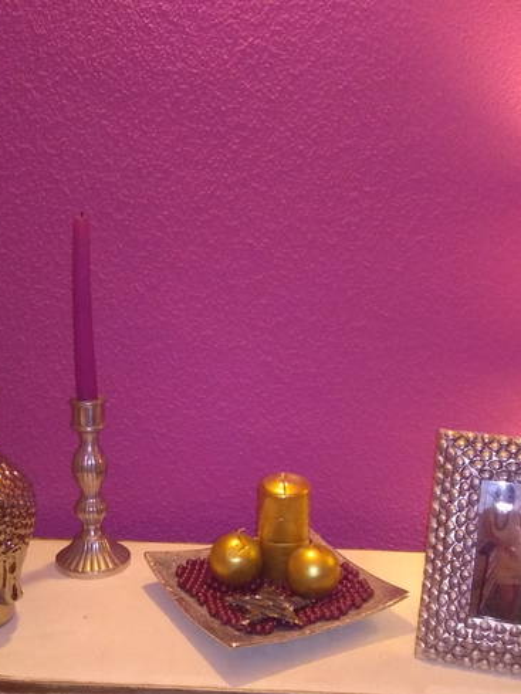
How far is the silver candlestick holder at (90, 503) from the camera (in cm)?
109.1
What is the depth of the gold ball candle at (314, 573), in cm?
102.7
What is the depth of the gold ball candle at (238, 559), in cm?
106.7
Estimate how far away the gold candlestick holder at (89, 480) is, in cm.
109.1
